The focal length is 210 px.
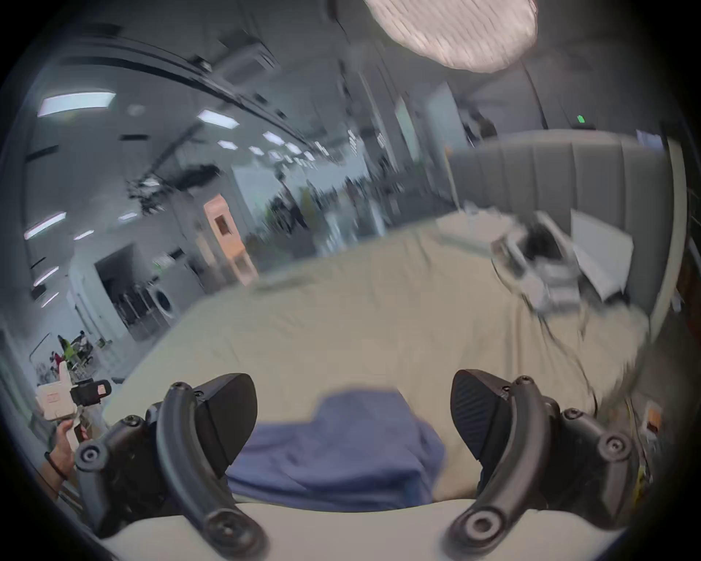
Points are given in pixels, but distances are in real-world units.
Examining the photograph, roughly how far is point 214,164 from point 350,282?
7928 millimetres

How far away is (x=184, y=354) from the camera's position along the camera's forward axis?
67.8 cm

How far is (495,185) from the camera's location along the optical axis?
645 mm

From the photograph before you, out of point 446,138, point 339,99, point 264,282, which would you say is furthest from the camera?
point 339,99

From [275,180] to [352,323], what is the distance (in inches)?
288.40

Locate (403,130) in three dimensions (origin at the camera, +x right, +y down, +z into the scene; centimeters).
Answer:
(111.1, -314.2, 354.5)

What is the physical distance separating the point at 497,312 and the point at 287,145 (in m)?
7.835

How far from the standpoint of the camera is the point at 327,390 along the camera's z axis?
374mm

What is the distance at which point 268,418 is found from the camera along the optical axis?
0.339 m

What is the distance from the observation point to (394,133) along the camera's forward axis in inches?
190.99

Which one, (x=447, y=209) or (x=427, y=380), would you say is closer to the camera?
(x=427, y=380)

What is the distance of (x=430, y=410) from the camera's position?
27.2 centimetres

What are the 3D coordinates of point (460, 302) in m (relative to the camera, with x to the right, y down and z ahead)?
(0.270, 0.054, 0.462)

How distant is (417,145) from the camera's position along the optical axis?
10.531 feet

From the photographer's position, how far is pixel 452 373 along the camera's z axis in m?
0.314

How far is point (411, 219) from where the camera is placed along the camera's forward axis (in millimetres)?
3281

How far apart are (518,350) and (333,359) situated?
1.265 ft

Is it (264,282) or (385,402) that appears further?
(264,282)

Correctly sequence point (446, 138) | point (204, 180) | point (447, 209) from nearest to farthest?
1. point (446, 138)
2. point (447, 209)
3. point (204, 180)

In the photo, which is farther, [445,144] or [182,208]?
[182,208]

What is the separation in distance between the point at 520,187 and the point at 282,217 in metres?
6.603

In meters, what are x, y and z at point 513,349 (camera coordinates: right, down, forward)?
(0.301, 0.127, 0.293)

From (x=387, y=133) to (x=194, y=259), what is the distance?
25.309 feet
